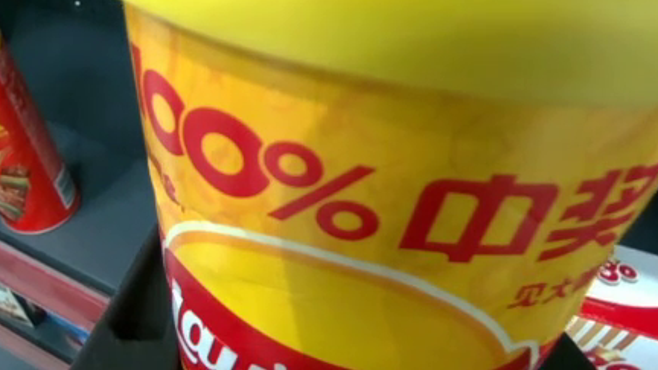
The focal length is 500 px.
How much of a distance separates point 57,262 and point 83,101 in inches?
8.71

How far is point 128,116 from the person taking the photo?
522 mm

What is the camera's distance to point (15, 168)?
34.8cm

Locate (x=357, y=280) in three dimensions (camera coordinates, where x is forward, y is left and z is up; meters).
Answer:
(0.055, -0.003, -0.011)

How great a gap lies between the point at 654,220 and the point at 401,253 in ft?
1.551

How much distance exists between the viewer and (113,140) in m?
0.494

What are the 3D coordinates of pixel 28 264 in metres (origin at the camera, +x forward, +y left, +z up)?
(0.393, 0.255, -0.067)

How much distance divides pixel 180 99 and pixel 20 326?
90.9 cm

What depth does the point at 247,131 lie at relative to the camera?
4.9 cm

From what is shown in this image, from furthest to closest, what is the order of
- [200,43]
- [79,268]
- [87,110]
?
[87,110], [79,268], [200,43]

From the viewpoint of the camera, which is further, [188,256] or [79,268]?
[79,268]

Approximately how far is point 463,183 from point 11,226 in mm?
456

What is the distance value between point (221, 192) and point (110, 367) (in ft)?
0.133

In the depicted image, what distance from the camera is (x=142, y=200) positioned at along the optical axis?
0.441 m

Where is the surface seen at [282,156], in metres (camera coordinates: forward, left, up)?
(0.049, 0.005, 0.003)

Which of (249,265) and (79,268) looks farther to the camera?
(79,268)

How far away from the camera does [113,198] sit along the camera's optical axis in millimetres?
440

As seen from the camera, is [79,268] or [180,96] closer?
[180,96]

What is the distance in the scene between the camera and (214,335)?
0.214 feet

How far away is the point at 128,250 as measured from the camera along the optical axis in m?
0.401

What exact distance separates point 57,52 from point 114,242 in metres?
0.315

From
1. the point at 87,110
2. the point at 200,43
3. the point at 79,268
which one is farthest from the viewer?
the point at 87,110

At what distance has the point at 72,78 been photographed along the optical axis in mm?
560
